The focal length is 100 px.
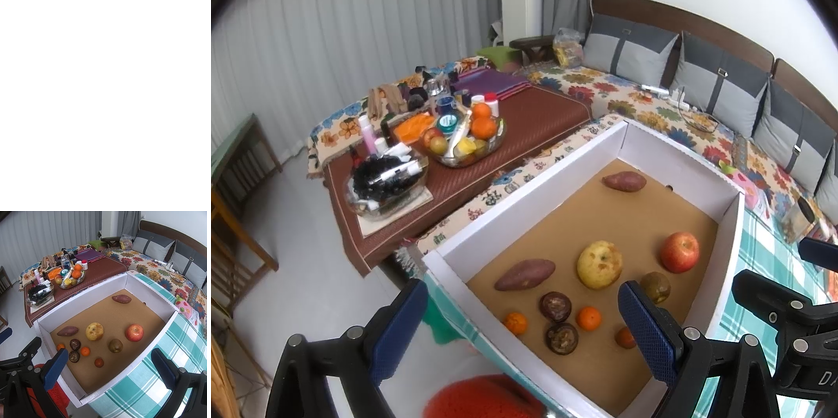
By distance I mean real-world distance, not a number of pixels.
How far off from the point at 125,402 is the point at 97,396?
14.0cm

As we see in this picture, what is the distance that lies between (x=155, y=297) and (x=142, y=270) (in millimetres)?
636

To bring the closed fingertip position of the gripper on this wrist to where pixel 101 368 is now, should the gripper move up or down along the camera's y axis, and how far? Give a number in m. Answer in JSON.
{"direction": "down", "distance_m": 0.138}

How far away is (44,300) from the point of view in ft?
1.841

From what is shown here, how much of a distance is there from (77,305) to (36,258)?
265.9 cm

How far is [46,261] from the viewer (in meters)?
0.883

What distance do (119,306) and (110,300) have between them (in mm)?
57

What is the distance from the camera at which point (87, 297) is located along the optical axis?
399 mm

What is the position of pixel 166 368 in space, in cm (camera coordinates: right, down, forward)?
(5.8, 5.0, 6.7)

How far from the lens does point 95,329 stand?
1.083 feet

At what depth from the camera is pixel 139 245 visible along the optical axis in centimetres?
109.4

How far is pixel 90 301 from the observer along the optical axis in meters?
0.429

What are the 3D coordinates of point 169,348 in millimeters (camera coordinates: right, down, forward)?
(278, 140, 329)

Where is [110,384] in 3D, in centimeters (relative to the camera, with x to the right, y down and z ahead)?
(1.4, 16.8, 19.1)

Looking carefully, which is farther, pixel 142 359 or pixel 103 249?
pixel 103 249

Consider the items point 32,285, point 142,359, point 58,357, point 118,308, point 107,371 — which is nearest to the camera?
point 58,357

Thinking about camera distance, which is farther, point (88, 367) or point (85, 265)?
point (85, 265)

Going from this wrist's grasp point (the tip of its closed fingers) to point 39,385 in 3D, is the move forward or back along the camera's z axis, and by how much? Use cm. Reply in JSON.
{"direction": "back", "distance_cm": 7.9}

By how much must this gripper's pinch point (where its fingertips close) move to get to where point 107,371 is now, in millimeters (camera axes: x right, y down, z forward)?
(3, 149, 165)

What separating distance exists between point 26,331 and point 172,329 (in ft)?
5.713

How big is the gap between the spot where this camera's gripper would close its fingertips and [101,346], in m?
0.231

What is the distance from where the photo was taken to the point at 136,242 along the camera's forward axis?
1103 mm

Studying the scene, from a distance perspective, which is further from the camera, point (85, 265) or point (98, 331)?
point (85, 265)

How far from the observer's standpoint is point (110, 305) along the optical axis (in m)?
0.457

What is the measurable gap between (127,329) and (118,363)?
12.5 cm

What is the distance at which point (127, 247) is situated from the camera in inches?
45.26

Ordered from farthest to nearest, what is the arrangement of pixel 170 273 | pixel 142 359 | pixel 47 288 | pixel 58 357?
pixel 170 273 > pixel 47 288 > pixel 142 359 > pixel 58 357
